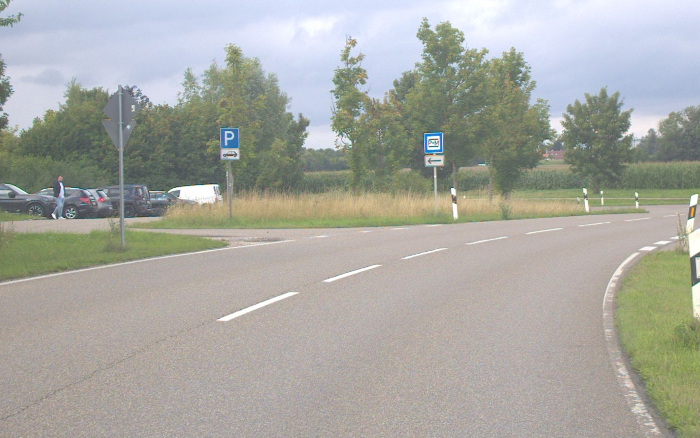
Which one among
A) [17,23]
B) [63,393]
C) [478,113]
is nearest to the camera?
[63,393]

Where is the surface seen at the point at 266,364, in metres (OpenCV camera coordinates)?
(-0.66, 1.14, 13.04)

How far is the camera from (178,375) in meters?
12.2

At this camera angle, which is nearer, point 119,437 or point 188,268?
point 119,437

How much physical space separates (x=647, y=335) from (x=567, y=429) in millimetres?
5063

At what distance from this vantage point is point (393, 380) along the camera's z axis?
39.6 ft

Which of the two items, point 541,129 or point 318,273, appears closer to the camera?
point 318,273

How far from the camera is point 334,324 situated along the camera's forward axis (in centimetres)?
1629

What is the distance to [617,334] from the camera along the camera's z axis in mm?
15716

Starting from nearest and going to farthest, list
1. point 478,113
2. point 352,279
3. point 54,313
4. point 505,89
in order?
1. point 54,313
2. point 352,279
3. point 478,113
4. point 505,89

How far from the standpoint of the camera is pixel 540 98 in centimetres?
7256

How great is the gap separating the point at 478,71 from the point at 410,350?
50.1 m

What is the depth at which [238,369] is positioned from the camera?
41.4 ft

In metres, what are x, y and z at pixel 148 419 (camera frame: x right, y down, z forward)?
(-1.23, 1.22, 10.05)

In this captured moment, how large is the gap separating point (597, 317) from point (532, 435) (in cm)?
807

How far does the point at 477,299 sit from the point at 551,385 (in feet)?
24.9

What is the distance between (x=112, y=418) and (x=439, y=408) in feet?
6.98

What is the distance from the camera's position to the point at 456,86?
6360 cm

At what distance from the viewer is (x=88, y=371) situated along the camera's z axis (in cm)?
1222

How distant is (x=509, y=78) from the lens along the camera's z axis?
7756cm

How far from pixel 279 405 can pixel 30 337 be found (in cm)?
443

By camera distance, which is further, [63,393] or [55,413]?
[63,393]

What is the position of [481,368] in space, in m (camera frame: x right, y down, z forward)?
(1.04, 1.16, 12.96)
